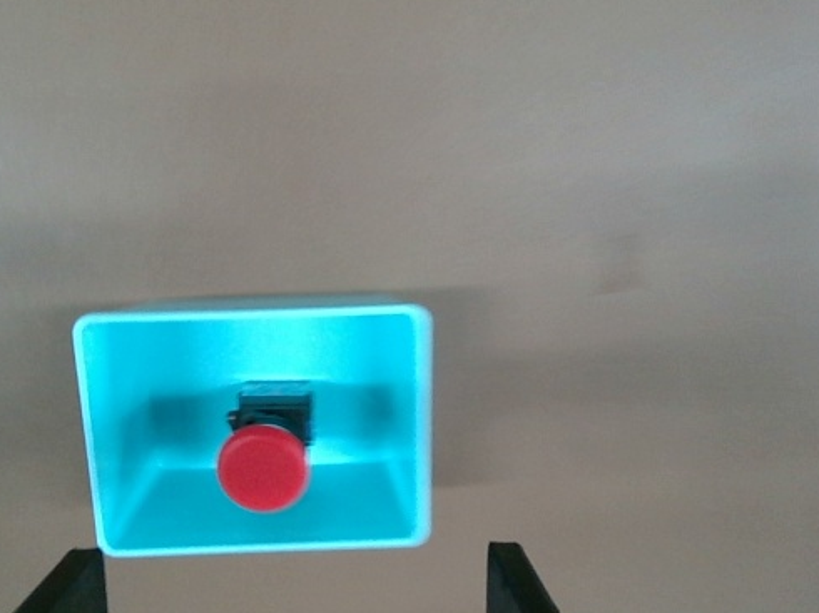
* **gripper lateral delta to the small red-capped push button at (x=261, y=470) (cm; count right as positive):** -2.2
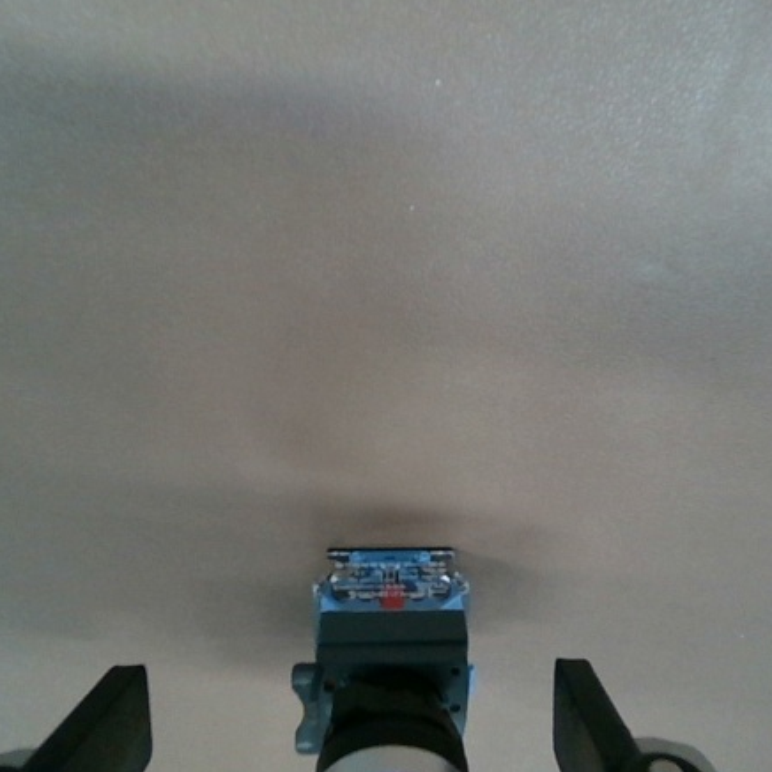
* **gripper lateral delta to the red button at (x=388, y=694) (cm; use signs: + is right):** +0.8
